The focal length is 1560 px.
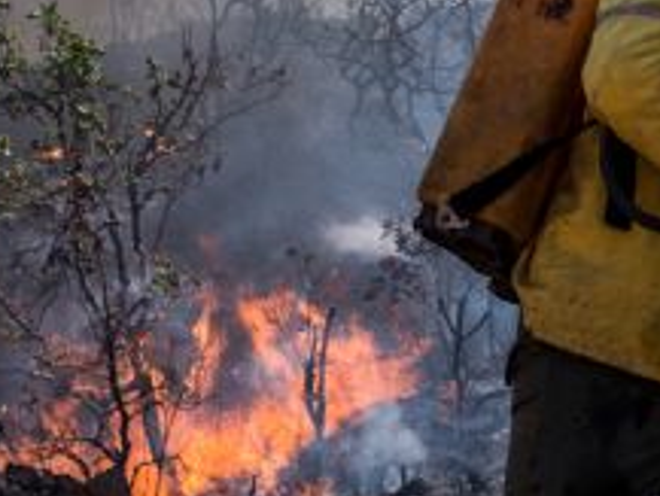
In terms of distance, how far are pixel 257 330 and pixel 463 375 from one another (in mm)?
6075

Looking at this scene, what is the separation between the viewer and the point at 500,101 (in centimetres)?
279

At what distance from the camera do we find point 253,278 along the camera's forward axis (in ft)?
91.9

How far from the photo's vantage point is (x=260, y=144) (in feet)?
119

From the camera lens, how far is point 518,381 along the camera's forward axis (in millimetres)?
2783

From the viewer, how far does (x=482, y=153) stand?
2784 mm

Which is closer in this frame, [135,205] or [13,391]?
[135,205]

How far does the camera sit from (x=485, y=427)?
55.2 ft

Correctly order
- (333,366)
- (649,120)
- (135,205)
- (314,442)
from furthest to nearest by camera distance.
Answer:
(333,366), (314,442), (135,205), (649,120)

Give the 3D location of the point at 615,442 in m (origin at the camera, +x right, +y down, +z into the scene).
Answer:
(0.50, 0.34, 2.68)

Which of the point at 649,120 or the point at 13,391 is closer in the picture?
the point at 649,120

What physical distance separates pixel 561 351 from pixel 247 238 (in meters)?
28.3

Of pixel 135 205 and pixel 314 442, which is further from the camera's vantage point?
pixel 314 442

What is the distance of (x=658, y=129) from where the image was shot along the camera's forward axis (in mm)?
2535

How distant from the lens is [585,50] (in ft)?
9.18

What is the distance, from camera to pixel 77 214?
8.47 m

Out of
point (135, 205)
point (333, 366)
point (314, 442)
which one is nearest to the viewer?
point (135, 205)

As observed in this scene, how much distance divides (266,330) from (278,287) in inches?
114

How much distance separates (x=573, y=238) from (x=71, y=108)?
6.48 metres

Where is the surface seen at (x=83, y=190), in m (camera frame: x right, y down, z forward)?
(-1.28, -0.30, 8.49)

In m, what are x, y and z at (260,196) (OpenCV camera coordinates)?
(-1.45, -1.09, 33.59)

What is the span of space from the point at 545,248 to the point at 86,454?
1208 centimetres

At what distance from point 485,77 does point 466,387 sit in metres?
15.5
